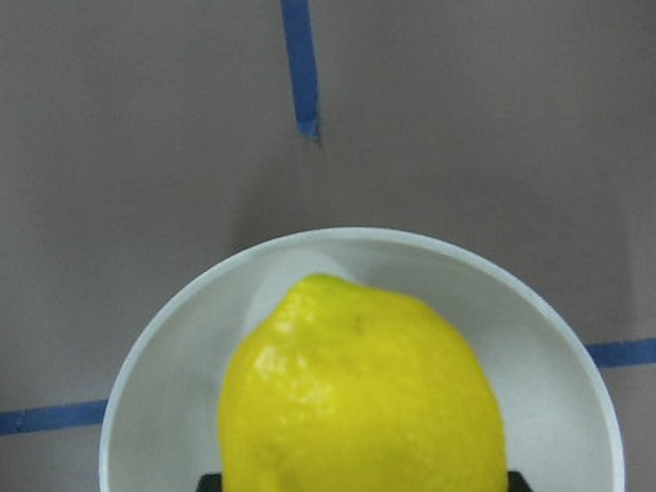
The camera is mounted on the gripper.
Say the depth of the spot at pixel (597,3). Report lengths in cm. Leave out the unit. 22.8
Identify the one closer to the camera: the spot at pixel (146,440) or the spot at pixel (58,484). spot at pixel (146,440)
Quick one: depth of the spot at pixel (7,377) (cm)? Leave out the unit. 26.0
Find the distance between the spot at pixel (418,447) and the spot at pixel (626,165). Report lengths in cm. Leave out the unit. 16.0
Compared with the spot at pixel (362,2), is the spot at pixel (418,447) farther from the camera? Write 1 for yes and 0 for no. 0
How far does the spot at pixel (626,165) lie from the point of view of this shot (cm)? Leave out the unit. 23.4
